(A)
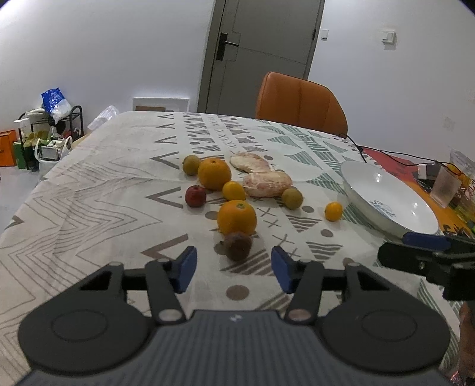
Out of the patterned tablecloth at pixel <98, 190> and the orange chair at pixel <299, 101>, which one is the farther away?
the orange chair

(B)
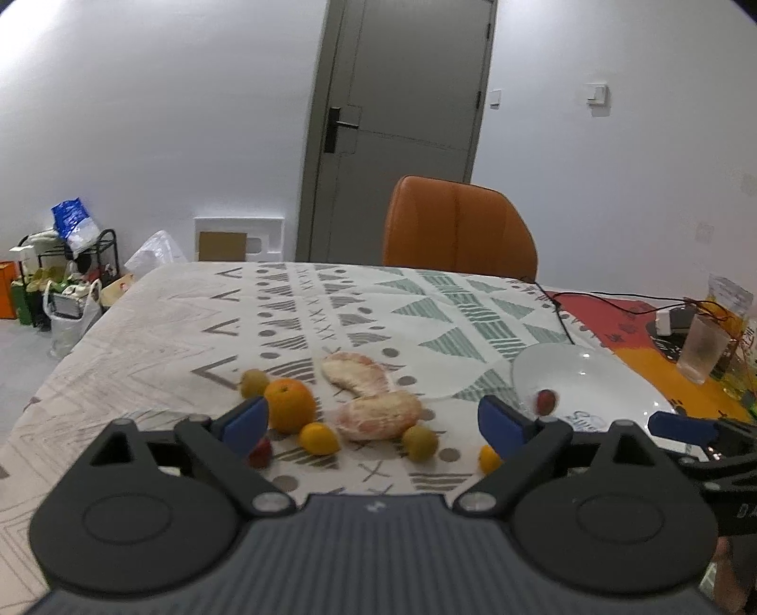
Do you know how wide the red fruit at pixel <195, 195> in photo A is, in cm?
2.3 centimetres

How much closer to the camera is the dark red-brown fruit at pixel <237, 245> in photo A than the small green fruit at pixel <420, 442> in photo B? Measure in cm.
5.6 centimetres

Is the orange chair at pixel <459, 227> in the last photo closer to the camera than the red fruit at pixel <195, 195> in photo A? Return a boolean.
false

